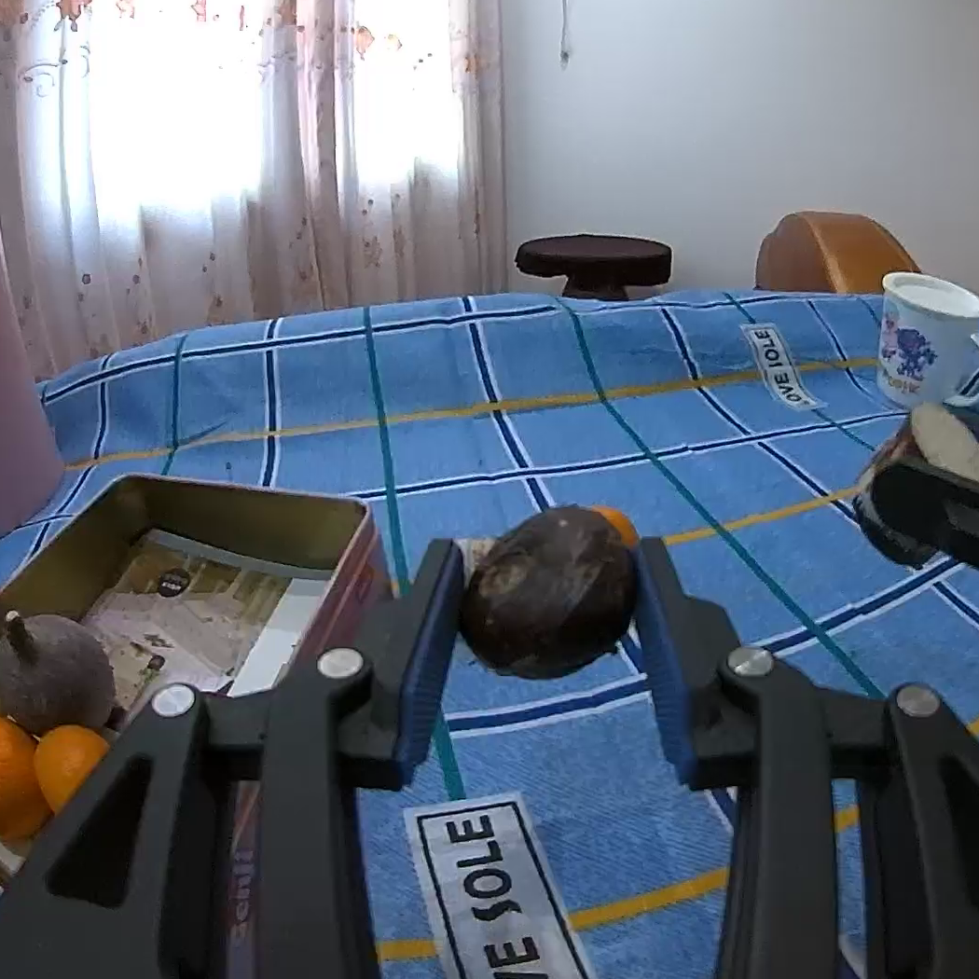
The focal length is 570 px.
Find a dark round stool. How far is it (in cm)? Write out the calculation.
Location: (592, 259)
Endpoints: (514, 262), (671, 272)
Apparent size = sqrt((671 - 514)**2 + (272 - 262)**2) = 157 px
Physical size ~ 59.3 cm
Depth = focal length * physical size / apparent size = 570 * 59.3 / 157 = 215.3 cm
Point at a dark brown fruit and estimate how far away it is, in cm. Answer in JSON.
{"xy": [549, 592], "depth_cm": 10.0}
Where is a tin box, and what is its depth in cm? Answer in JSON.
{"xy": [339, 519], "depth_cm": 22.3}
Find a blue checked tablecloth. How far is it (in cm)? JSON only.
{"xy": [562, 416], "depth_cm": 38.5}
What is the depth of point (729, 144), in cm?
221.8
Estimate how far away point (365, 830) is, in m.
0.133
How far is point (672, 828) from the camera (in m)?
0.136
